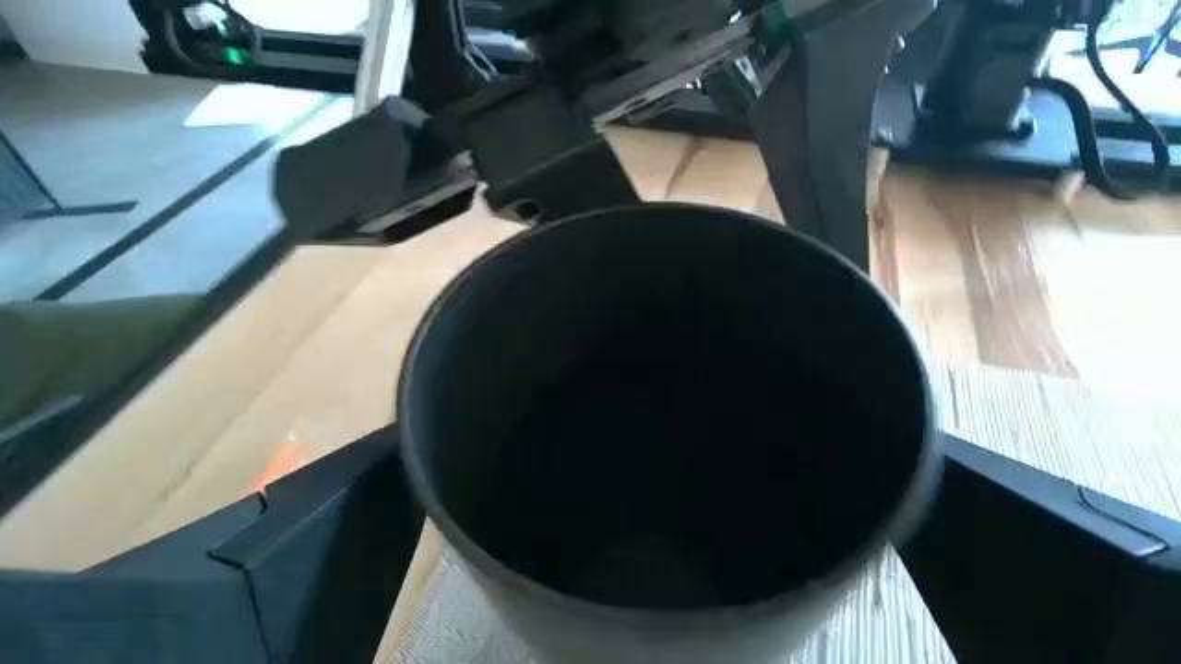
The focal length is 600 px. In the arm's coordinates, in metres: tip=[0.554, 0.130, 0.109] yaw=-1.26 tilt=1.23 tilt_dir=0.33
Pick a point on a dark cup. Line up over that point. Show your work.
Dark cup: pixel (670, 454)
Spot straight below the gripper: (649, 595)
Error right in the image ≈ 0.005 m
Error up in the image ≈ 0.018 m
Image right, in the arm's axes = (cos(yaw), sin(yaw)) = (cos(-1.26), sin(-1.26)) = (0.306, -0.952)
Image up, in the arm's axes = (-sin(yaw), cos(yaw)) = (0.952, 0.306)
Move = error right × image right + error up × image up = 0.005 × (0.306, -0.952) + 0.018 × (0.952, 0.306) = (0.019, 0.001) m
Target = tip + move = (0.554, 0.130) + (0.019, 0.001) = (0.573, 0.131) m
Distance to move = √(0.019² + 0.001²) = 0.019 m
Lined up already (within 0.02 m)? 0.019 < 0.02, so yes
